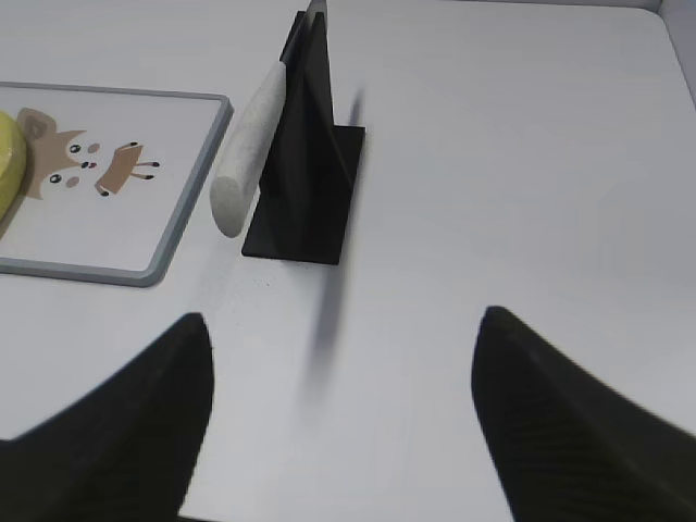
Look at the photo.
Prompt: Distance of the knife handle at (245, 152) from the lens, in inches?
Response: Approximately 11.2 inches.

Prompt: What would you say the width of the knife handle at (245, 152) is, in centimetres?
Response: Around 2.4 centimetres, I'd say.

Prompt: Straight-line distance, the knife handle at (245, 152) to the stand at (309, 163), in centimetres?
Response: Looks like 13.4 centimetres.

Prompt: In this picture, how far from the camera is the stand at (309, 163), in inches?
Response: The camera is 16.4 inches from the stand at (309, 163).

